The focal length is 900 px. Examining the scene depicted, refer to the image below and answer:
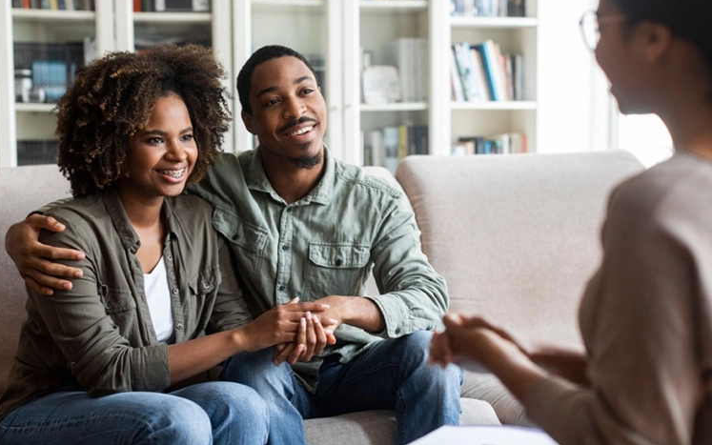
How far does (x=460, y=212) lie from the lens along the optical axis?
2182mm

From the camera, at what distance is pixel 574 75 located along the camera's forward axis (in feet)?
12.5

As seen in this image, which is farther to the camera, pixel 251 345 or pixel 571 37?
pixel 571 37

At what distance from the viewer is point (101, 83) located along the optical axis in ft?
5.35

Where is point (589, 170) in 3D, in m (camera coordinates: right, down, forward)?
(0.60, -0.14, 2.32)

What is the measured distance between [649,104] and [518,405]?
1144 mm

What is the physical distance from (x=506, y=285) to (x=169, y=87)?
0.94 metres

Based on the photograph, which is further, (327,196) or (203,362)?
(327,196)

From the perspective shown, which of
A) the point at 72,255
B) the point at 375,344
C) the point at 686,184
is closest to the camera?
the point at 686,184

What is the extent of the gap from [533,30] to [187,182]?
2.29 meters

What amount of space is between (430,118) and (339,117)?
1.24 feet

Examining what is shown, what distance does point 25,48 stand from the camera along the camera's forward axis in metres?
3.42

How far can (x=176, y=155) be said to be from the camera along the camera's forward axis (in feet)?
5.45

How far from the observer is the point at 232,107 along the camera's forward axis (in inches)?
136

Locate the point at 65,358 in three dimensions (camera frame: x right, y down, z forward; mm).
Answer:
(-499, 234, 1547)

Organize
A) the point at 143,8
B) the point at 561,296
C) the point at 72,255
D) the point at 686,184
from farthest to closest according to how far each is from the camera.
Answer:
the point at 143,8, the point at 561,296, the point at 72,255, the point at 686,184

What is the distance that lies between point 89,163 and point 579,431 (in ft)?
3.68

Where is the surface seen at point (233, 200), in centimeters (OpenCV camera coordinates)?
(-25, -5, 186)

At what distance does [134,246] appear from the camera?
1618 millimetres

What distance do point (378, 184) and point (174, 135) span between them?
1.55 ft

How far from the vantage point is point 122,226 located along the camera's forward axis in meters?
1.62

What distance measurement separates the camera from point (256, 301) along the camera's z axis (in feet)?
6.06

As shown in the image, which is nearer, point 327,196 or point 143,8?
point 327,196
